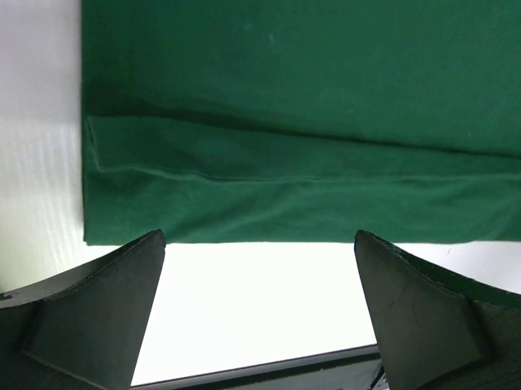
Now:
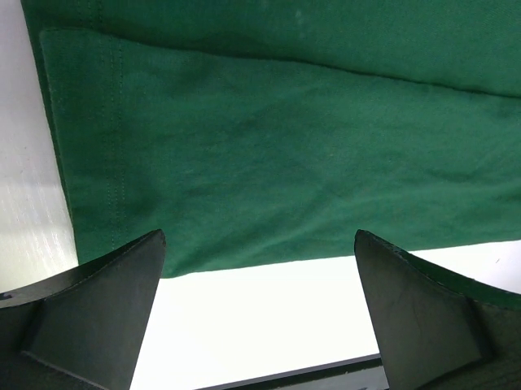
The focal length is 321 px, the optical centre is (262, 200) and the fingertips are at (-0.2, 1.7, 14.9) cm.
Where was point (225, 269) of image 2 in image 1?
[205, 242]
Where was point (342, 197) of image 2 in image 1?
[304, 185]
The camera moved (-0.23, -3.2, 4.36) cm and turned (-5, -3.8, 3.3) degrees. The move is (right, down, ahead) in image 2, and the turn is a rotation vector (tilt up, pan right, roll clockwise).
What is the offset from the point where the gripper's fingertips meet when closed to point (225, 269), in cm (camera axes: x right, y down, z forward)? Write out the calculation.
Same point in image 1: (205, 242)
Lens distortion: small
Corrected for the turn = (205, 242) rotated by (5, 3.8, -3.3) degrees = (229, 216)
Disparity in y = 216 − 269 = -53 px
Pixels from centre = 216 − 200 = 16 px
Depth = (focal length × move down − pixels from centre × move ahead) ÷ disparity = (321 × (-3.2) − 16 × 4.36) ÷ (-53) = (-1027.2 − 69.76) ÷ (-53) = -1096.96 ÷ (-53) = 20.7 cm
Right of the camera = (x − centre x) × depth ÷ focal length = (225 − 262) × 20.7 ÷ 321 = -2.4 cm
Down from the camera = (y − centre y) × depth ÷ focal length = (269 − 200) × 20.7 ÷ 321 = 4.4 cm
From the fingertips = (right, down, depth) − fingertips = (-2.4, 4.4, 20.7) − (-0.2, 1.7, 14.9) = (-2.2, 2.7, 5.8) cm
Between the fingers? no
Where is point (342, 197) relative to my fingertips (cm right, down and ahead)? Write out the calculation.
Same point in image 1: (304, 185)
Lens distortion: small
Corrected for the turn = (304, 185) rotated by (5, 3.8, -3.3) degrees = (325, 153)
Disparity in y = 153 − 197 = -44 px
Pixels from centre = 153 − 200 = -47 px
Depth = (focal length × move down − pixels from centre × move ahead) ÷ disparity = (321 × (-3.2) − (-47) × 4.36) ÷ (-44) = (-1027.2 − (-204.92)) ÷ (-44) = -822.28 ÷ (-44) = 18.7 cm
Right of the camera = (x − centre x) × depth ÷ focal length = (342 − 262) × 18.7 ÷ 321 = 4.7 cm
Down from the camera = (y − centre y) × depth ÷ focal length = (197 − 200) × 18.7 ÷ 321 = -0.2 cm
From the fingertips = (right, down, depth) − fingertips = (4.7, -0.2, 18.7) − (-0.2, 1.7, 14.9) = (4.9, -1.9, 3.8) cm
Between the fingers? no
